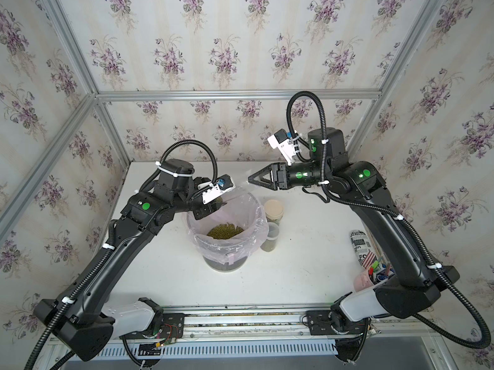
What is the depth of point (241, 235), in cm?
69.9
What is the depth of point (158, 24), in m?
0.798
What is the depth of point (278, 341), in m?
0.721
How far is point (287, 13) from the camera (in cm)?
79.0
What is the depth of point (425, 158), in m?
0.800
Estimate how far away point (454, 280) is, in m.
0.402
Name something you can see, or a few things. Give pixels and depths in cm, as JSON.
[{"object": "jar with beige lid", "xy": [274, 212], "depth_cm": 85.6}, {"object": "open clear jar", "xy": [269, 245], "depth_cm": 92.1}, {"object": "mung beans in bin", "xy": [223, 231], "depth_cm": 93.3}, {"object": "mesh bin with plastic bag", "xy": [225, 238], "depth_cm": 66.1}, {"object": "aluminium base rail", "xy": [251, 333], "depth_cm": 73.8}, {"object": "pink pen holder cup", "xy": [363, 279], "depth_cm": 76.2}]
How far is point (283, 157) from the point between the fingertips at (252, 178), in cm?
10.6
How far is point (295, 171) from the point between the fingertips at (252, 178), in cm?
12.2
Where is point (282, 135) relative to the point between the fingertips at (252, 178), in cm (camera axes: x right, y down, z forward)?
6.8, -10.5, -5.5
